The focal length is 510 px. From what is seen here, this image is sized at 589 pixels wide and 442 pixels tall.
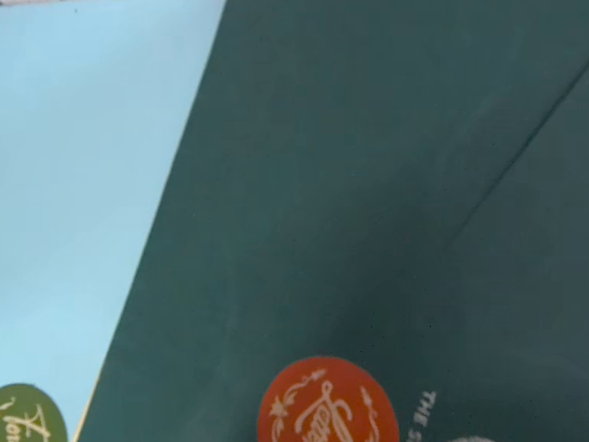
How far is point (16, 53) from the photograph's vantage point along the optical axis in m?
0.158

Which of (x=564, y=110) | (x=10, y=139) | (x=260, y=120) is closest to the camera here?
(x=564, y=110)

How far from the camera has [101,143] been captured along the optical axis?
0.141 meters

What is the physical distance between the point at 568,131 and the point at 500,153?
13 mm

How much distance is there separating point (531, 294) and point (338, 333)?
0.130 ft

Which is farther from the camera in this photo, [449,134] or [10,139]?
[10,139]

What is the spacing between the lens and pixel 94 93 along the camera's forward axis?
146 millimetres

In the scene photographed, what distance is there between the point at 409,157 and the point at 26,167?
10.6 centimetres

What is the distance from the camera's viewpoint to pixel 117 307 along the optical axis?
130 millimetres

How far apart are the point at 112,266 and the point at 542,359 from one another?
0.335 feet

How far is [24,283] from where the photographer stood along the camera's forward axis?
0.141 m

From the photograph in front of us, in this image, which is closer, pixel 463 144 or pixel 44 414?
pixel 463 144

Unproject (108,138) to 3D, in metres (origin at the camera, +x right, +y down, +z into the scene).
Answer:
(-0.049, -0.019, 0.141)

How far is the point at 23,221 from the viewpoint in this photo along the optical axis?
145 millimetres

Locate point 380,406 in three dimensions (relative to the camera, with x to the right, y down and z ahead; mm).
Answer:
(18, 36, 103)

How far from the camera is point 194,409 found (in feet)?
0.384

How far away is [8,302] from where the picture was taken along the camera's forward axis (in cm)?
14.1

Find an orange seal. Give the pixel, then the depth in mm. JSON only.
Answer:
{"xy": [327, 436], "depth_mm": 105}
